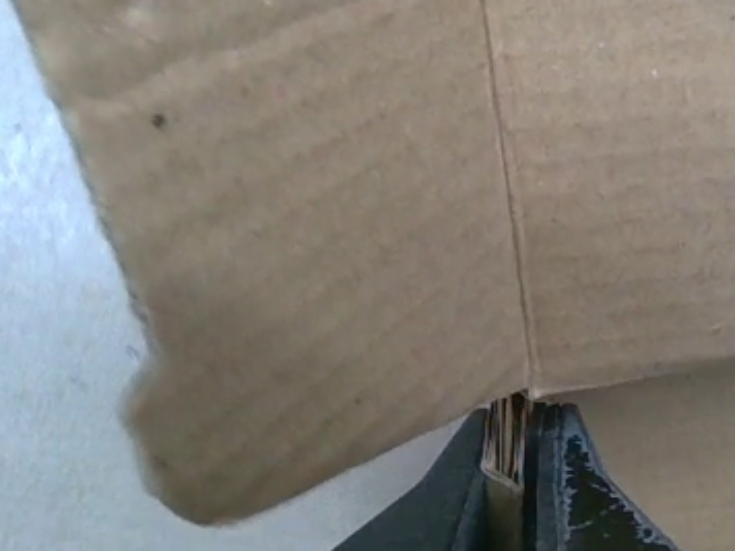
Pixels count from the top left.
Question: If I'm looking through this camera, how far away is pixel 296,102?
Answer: It's 8.7 centimetres away.

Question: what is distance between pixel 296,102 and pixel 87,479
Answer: They're about 12.2 centimetres apart.

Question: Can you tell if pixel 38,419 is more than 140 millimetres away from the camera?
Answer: yes

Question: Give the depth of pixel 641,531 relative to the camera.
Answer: Pixel 641,531 sits about 8.8 centimetres away.

